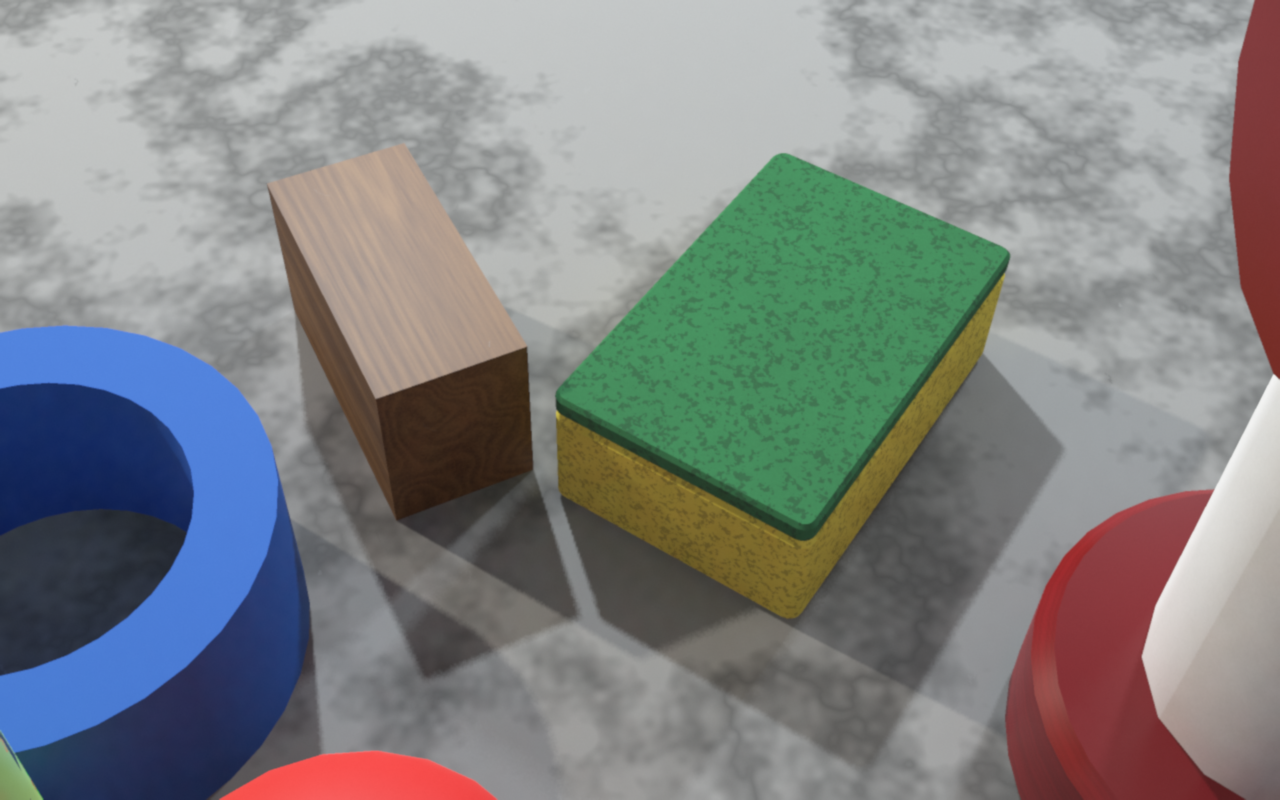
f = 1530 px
What's the distance to the block near <405, 329> from the camera position? Answer: 36.0 cm.
What's the distance to the sponge near <777, 379> from the camera position? Answer: 36.3 cm.
What's the distance to the spot at <346, 258> from the camera position? Answer: 37.4 cm.
What's the distance to the spot at <177, 524> from the camera position? Answer: 37.8 cm.
